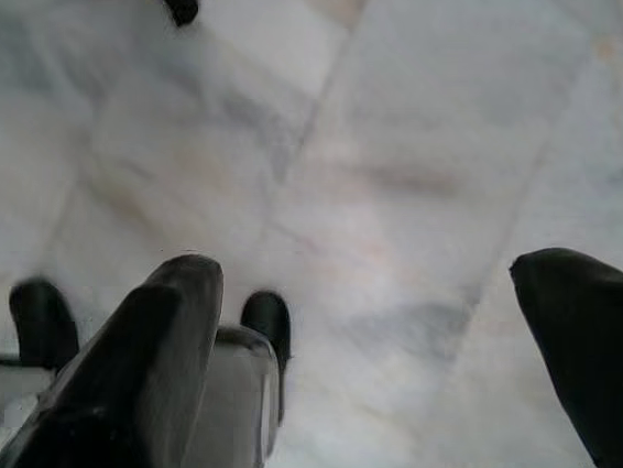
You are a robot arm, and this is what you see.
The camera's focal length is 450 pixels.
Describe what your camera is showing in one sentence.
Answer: Black gripper fingers reach in from the bottom over a pale, grey-veined marble-look floor, with a grey object and dark rounded shapes at the lower left and a small dark shape at the top edge.
how far away is the floor at (392, 189) from the camera in this shot
Round it. Tell me briefly.
Answer: Approximately 65 centimetres.
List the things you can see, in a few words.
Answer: marble-look floor, black gripper fingers, grey object, dark rounded shapes
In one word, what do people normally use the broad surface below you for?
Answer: Walking
